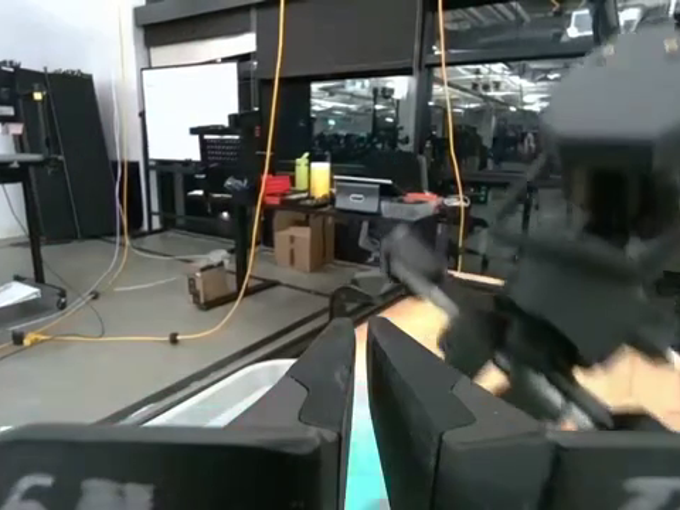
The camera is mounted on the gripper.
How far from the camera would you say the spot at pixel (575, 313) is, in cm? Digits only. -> 23.0
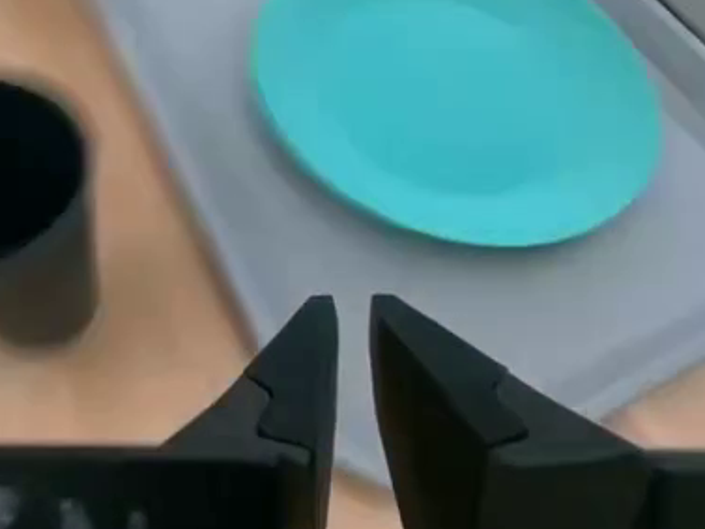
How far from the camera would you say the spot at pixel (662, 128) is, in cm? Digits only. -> 41.9
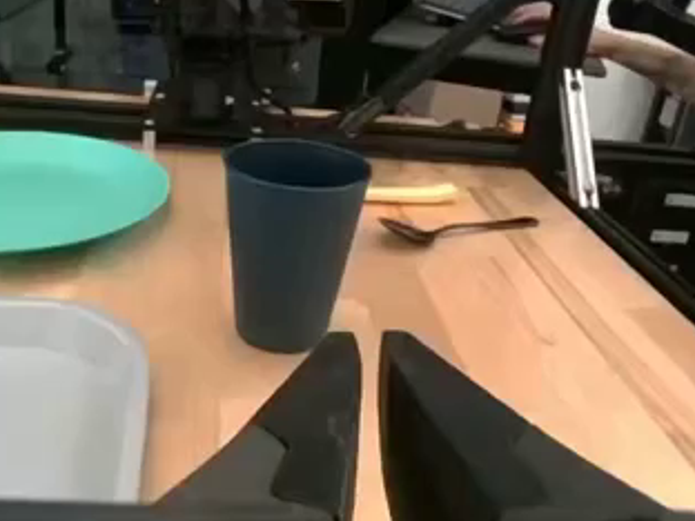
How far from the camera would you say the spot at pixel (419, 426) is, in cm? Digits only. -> 8.0
